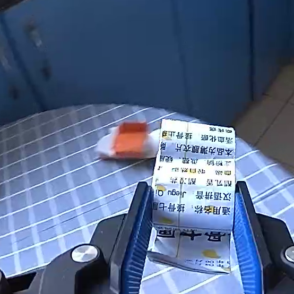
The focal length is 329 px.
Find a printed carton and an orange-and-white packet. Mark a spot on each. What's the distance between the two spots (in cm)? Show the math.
Printed carton: pixel (195, 194), depth ≈ 11.1 cm
Orange-and-white packet: pixel (129, 141), depth ≈ 33.1 cm
Gap across the image ≈ 6.5 cm
Depth gap = 33.1 − 11.1 = 22.0 cm
Straight-line distance = √(gap across the image² + depth gap²) = √(6.5² + 22.0²) = 22.9 cm
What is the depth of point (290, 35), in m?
1.348
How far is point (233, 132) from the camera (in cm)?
12.3
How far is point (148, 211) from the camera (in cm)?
10.4
